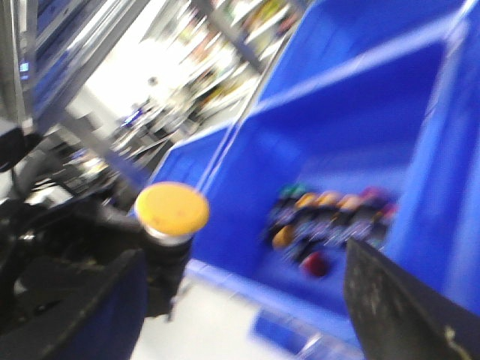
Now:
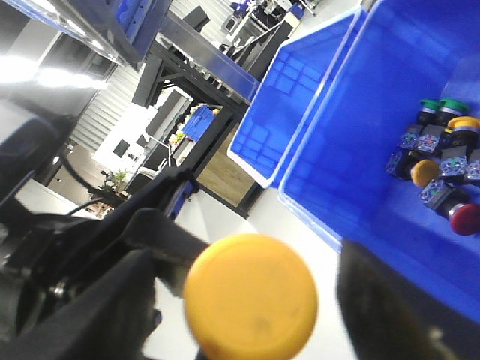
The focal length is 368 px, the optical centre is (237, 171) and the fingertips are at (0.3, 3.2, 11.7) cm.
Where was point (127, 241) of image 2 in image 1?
[78, 212]
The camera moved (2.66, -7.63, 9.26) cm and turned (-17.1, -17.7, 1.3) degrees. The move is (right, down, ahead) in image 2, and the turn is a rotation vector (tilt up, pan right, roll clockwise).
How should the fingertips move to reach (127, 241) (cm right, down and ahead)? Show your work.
In image 1: (78, 212)
Lens distortion: small
Without the rotation = (78, 212) rotated by (17.1, 17.7, -1.3) degrees = (200, 104)
Parallax in y = 104 - 241 = -137 px
Pixels from centre = 104 - 171 = -67 px
Depth = (focal length · move down - pixels from centre · move ahead) / parallax = (368 · (-7.63) - (-67) · 9.26) / (-137) = (-2807.84 - (-620.42)) / (-137) = -2187.42 / (-137) = 16.0 cm
Right of the camera = (x - centre x) · depth / focal length = (127 - 237) · 16.0 / 368 = -4.8 cm
Down from the camera = (y - centre y) · depth / focal length = (241 - 171) · 16.0 / 368 = 3.0 cm
From the fingertips = (right, down, depth) - fingertips = (-4.8, 3.0, 16.0) - (0.3, 3.2, 11.7) = (-5.1, -0.2, 4.3) cm
Would closing now pinch that exact spot? no
